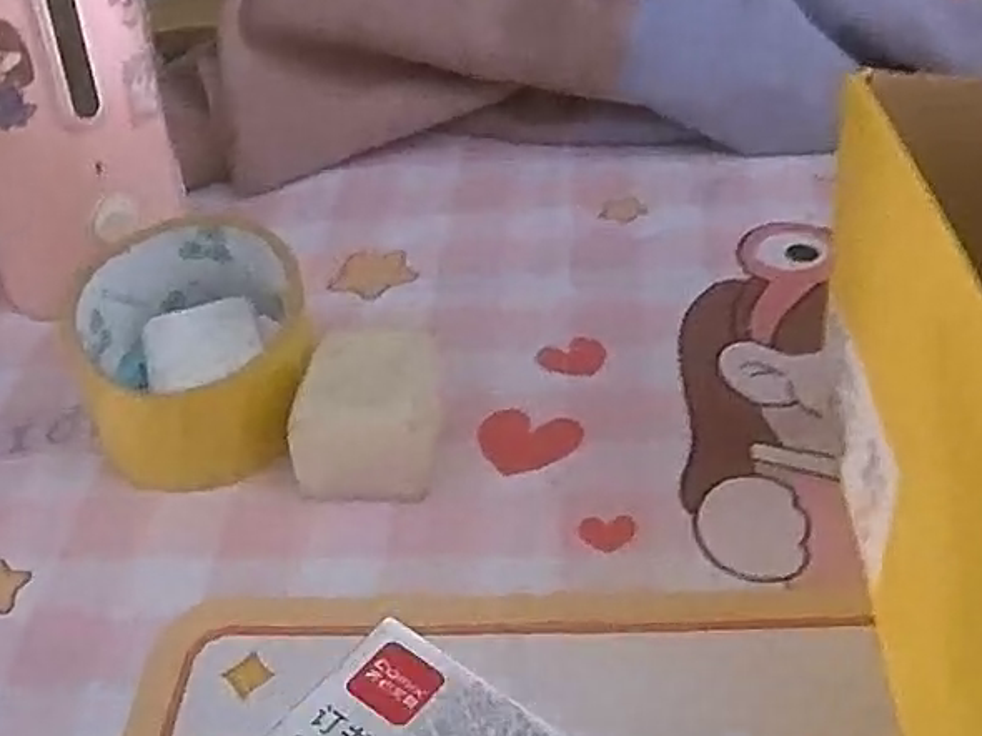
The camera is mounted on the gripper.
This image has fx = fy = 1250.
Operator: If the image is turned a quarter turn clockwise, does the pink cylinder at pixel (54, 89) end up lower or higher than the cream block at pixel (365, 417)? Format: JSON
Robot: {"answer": "higher"}
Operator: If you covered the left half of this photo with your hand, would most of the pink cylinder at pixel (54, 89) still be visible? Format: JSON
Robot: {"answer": "no"}
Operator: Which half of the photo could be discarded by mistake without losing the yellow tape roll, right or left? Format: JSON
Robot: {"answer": "right"}
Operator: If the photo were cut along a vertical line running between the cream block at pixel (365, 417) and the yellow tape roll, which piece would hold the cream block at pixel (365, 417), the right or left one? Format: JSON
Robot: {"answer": "right"}
